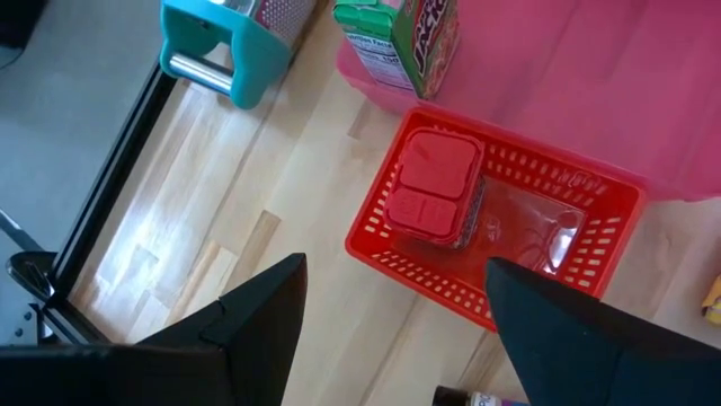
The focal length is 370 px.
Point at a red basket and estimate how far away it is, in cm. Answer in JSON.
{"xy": [586, 186], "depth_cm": 22.6}
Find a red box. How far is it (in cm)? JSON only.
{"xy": [434, 186], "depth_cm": 21.2}
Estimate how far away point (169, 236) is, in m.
0.38
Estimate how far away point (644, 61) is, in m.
0.26
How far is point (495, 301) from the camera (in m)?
0.10
